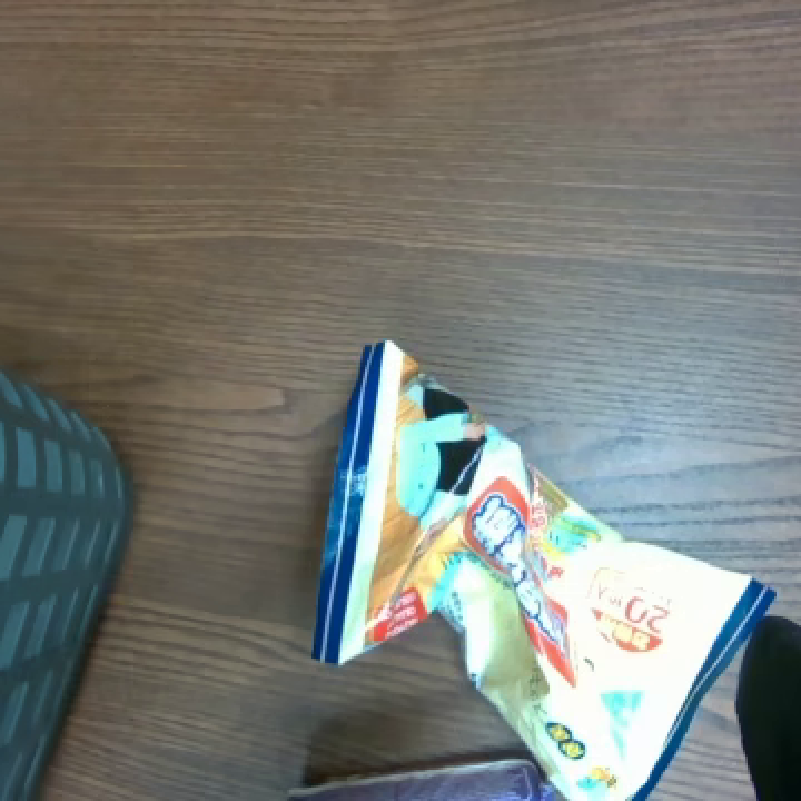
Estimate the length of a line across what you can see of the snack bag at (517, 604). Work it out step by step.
Physical size ≈ 18.2 cm
Edges: (333, 487), (691, 716)
Apparent size = √((691 - 333)² + (716 - 487)²) = 425 px
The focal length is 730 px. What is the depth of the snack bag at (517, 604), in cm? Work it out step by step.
Depth = focal length × physical size / apparent size = 730 × 18.2 / 425 = 31.3 cm
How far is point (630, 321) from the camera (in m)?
0.379
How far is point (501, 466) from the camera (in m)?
0.290
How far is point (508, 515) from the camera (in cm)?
28.8
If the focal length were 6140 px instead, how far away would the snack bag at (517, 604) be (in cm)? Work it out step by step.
Depth = focal length × physical size / apparent size = 6140 × 18.2 / 425 = 262.9 cm
